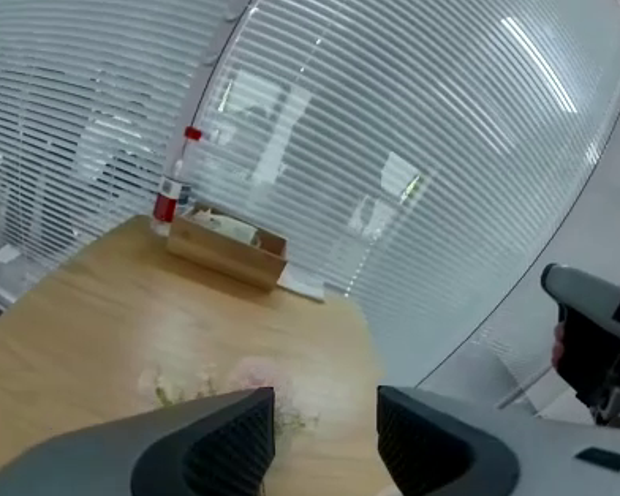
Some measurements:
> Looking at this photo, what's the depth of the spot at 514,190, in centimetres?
53.6
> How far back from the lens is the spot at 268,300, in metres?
0.462
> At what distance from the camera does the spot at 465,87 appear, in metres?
0.440
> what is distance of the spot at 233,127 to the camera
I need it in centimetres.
47.0
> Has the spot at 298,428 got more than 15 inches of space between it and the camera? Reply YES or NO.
NO
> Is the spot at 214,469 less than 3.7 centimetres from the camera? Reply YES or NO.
NO
